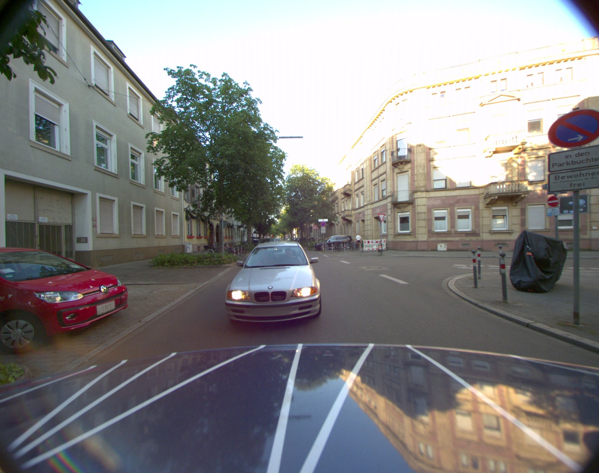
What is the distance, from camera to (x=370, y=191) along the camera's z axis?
78.6 ft

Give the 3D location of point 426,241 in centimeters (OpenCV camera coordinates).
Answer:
(1055, 24, 1763)

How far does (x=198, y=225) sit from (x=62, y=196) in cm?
1506

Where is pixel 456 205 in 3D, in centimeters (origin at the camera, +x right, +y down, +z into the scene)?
(1267, -271, 1712)

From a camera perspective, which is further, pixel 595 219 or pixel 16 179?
pixel 595 219

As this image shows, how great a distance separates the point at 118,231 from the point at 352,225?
25130mm

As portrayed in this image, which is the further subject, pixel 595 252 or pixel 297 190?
pixel 297 190

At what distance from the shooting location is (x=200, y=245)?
24626mm

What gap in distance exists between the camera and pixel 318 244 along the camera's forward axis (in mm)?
23837

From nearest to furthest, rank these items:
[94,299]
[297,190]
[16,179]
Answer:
[94,299]
[16,179]
[297,190]

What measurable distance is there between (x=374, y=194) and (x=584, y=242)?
1544 centimetres

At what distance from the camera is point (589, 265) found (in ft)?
34.0

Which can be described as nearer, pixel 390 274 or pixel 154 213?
pixel 390 274

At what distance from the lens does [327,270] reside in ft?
33.1

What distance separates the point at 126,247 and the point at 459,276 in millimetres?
17493

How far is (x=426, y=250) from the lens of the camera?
17562mm

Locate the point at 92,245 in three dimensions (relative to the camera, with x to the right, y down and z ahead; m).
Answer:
(-10.37, 0.33, 10.48)

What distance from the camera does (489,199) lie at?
15.9 meters

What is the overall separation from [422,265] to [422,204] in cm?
835

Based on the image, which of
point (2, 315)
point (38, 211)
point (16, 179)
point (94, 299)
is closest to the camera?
point (2, 315)

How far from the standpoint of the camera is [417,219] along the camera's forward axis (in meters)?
17.9

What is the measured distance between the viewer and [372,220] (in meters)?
23.9

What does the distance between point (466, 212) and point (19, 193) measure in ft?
84.9
